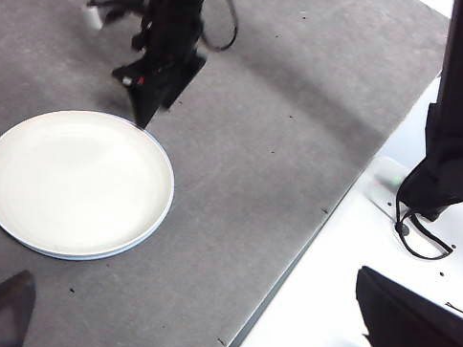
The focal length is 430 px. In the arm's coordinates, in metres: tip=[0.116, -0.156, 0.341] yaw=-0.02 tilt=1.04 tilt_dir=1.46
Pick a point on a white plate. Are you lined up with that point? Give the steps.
White plate: at (76, 181)
Going straight down, the gripper lands: below the picture
Error right in the picture ≈ -0.099 m
Error up in the picture ≈ 0.257 m
Picture right, in the arm's axes = (cos(yaw), sin(yaw)) = (cos(-0.02), sin(-0.02)) = (1.000, -0.020)
Picture up, in the arm's axes = (-sin(yaw), cos(yaw)) = (0.020, 1.000)
Move = error right × picture right + error up × picture up = -0.099 × (1.000, -0.020) + 0.257 × (0.020, 1.000) = (-0.094, 0.259) m
New position = tip + move = (0.116, -0.156) + (-0.094, 0.259) = (0.022, 0.103) m
Distance to move = √((-0.094)² + 0.259²) = 0.276 m
Lined up (within 0.02 m)? 0.276 ≥ 0.02, so no
